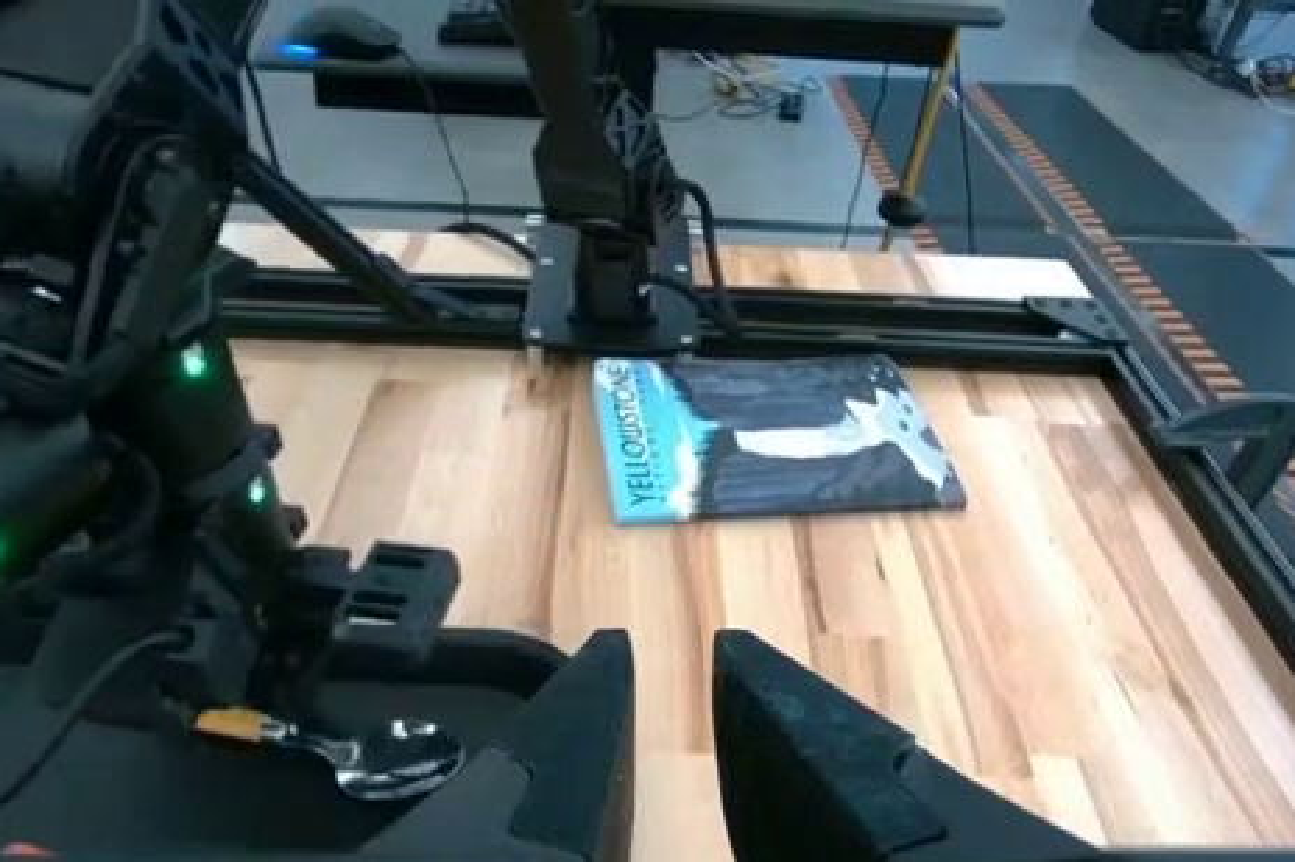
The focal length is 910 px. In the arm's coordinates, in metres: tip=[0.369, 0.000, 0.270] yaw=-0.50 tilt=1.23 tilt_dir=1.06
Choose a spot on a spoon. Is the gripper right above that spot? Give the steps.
Spoon: pixel (394, 762)
Going straight down, the gripper lands: below the image
Error right in the image ≈ -0.091 m
Error up in the image ≈ 0.168 m
Image right, in the arm's axes = (cos(yaw), sin(yaw)) = (cos(-0.50), sin(-0.50)) = (0.878, -0.479)
Image up, in the arm's axes = (-sin(yaw), cos(yaw)) = (0.479, 0.878)
Move = error right * image right + error up * image up = -0.091 * (0.878, -0.479) + 0.168 * (0.479, 0.878) = (0.001, 0.191) m
Goal = tip + move = (0.369, 0.000) + (0.001, 0.191) = (0.370, 0.191) m
Length of the move = sqrt(0.001^2 + 0.191^2) = 0.191 m
Lined up (within 0.02 m)? 0.191 >= 0.02, so no
